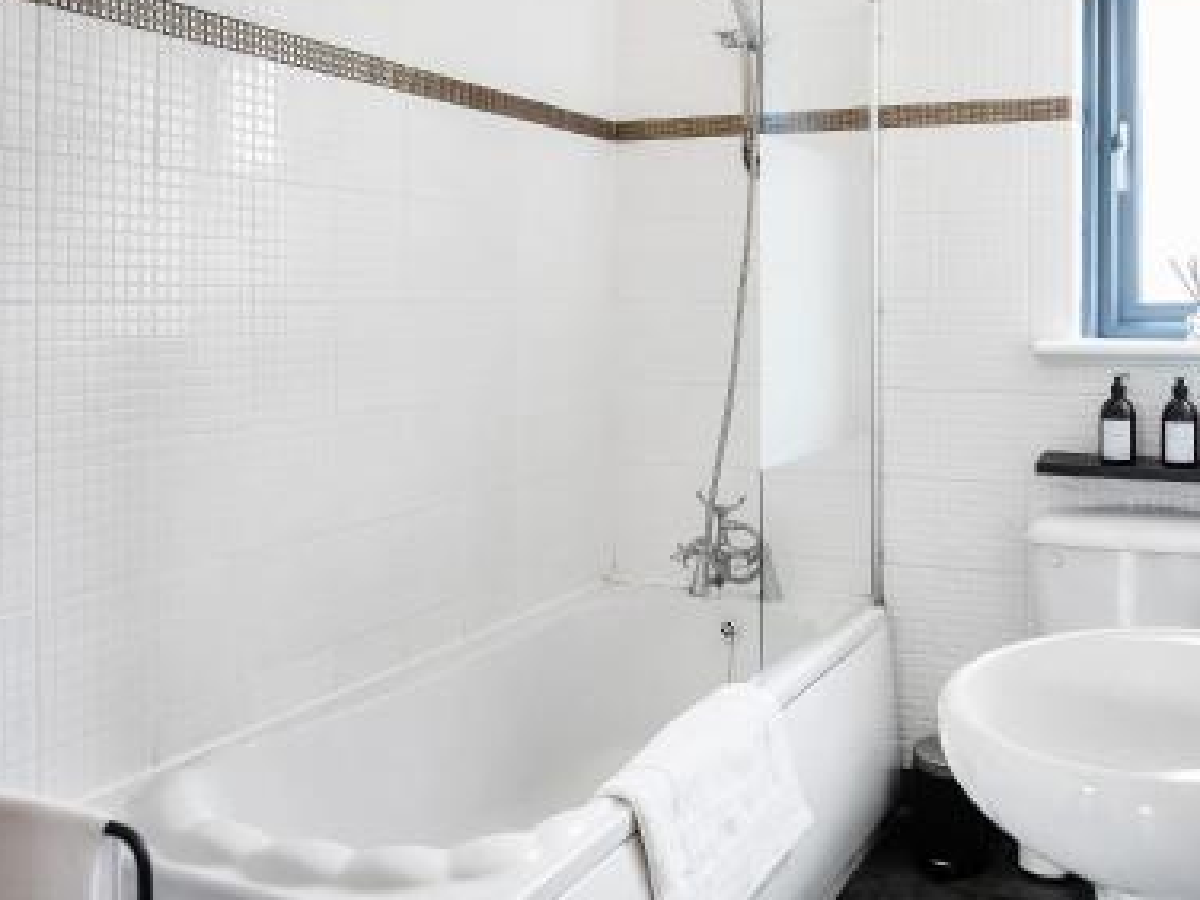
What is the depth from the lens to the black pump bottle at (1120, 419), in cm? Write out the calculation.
Opposite edges: (1117, 374), (1117, 465)
Actual span across the view ≈ 18.6 cm
Span in the image = 465 - 374 = 91 px
Focal length ≈ 1390 px
Depth = focal length * actual span / span in the image = 1390 * 18.6 / 91 = 284.1 cm
